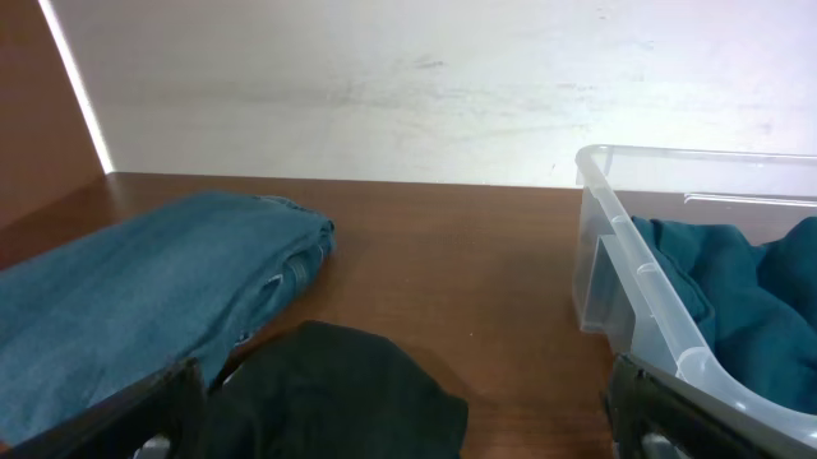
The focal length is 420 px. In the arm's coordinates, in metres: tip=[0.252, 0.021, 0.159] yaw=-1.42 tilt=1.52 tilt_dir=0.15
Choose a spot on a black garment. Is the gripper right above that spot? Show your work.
Black garment: at (329, 397)
Spot straight below the gripper: below the image
Gap right in the image ~ -0.047 m
Gap up in the image ~ 0.099 m
Image right, in the arm's axes = (cos(yaw), sin(yaw)) = (cos(-1.42), sin(-1.42)) = (0.150, -0.989)
Image up, in the arm's axes = (-sin(yaw), cos(yaw)) = (0.989, 0.150)
Move = gap right * image right + gap up * image up = -0.047 * (0.150, -0.989) + 0.099 * (0.989, 0.150) = (0.091, 0.061) m
Target = tip + move = (0.252, 0.021) + (0.091, 0.061) = (0.343, 0.082) m
Distance to move = sqrt(0.091**2 + 0.061**2) = 0.110 m
Lined up (within 0.02 m)? 0.110 >= 0.02, so no
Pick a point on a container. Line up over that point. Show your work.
Container: at (747, 190)
Spot straight below the gripper: below the image
Gap right in the image ~ 0.289 m
Gap up in the image ~ 0.256 m
Image right, in the arm's axes = (cos(yaw), sin(yaw)) = (cos(-1.42), sin(-1.42)) = (0.150, -0.989)
Image up, in the arm's axes = (-sin(yaw), cos(yaw)) = (0.989, 0.150)
Move = gap right * image right + gap up * image up = 0.289 * (0.150, -0.989) + 0.256 * (0.989, 0.150) = (0.297, -0.247) m
Target = tip + move = (0.252, 0.021) + (0.297, -0.247) = (0.549, -0.226) m
Distance to move = sqrt(0.297**2 + (-0.247)**2) = 0.386 m
Lined up to begin with (within 0.02 m)? 0.386 >= 0.02, so no
